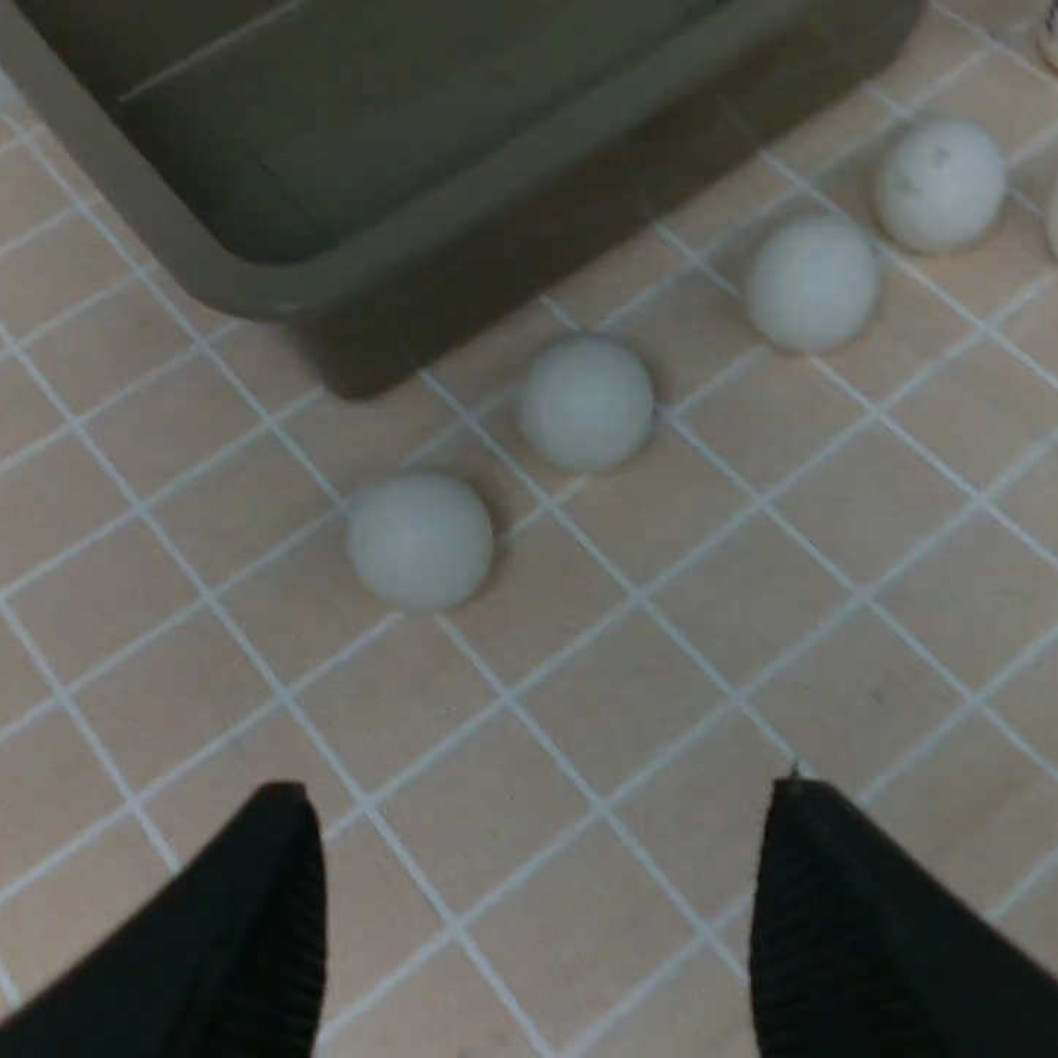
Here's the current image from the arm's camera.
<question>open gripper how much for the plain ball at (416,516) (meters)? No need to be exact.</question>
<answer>0.04 m.</answer>
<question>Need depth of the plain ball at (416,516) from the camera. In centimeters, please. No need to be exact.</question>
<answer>36 cm.</answer>
